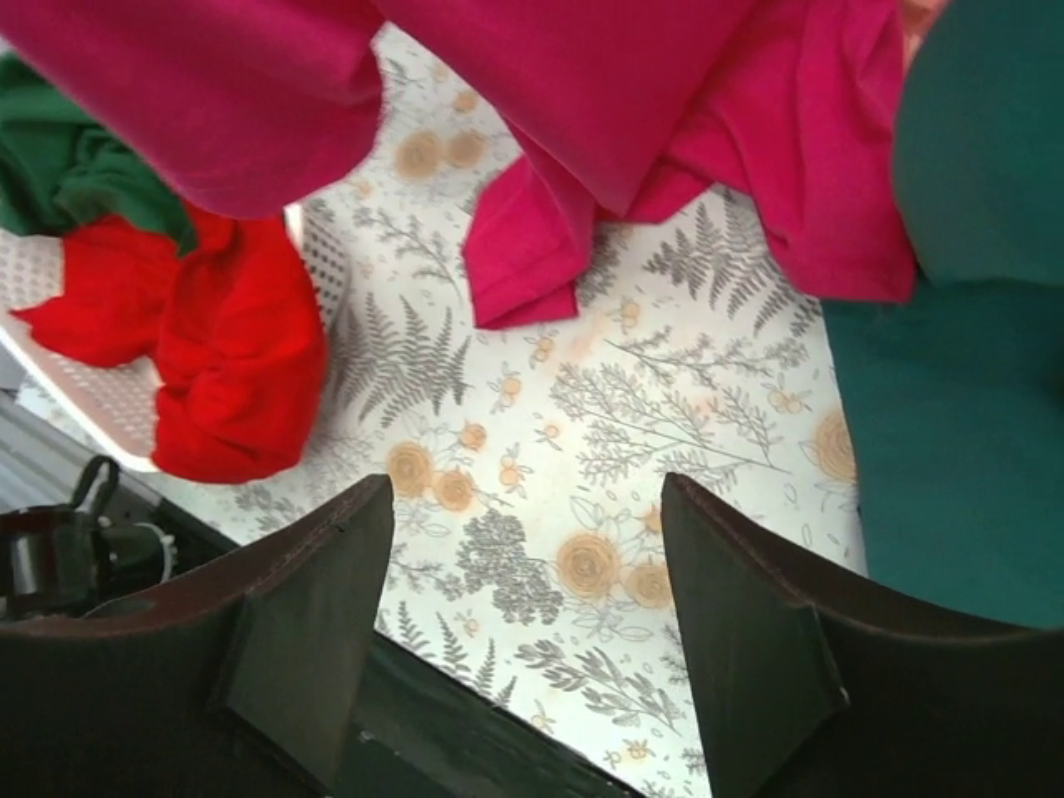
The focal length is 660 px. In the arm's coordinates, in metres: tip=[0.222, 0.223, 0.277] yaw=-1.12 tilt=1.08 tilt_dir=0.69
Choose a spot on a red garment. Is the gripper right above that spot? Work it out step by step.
Red garment: at (226, 323)
Where the gripper would land: (708, 503)
Gap right in the image ≈ -0.275 m
Gap up in the image ≈ 0.112 m
Image right, in the arm's axes = (cos(yaw), sin(yaw)) = (cos(-1.12), sin(-1.12)) = (0.436, -0.900)
Image up, in the arm's axes = (-sin(yaw), cos(yaw)) = (0.900, 0.436)
Move = gap right × image right + gap up × image up = -0.275 × (0.436, -0.900) + 0.112 × (0.900, 0.436) = (-0.019, 0.296) m
Goal = tip + move = (0.222, 0.223) + (-0.019, 0.296) = (0.203, 0.519) m
Distance to move = √((-0.019)² + 0.296²) = 0.297 m
Lined up (within 0.02 m)? 0.297 ≥ 0.02, so no
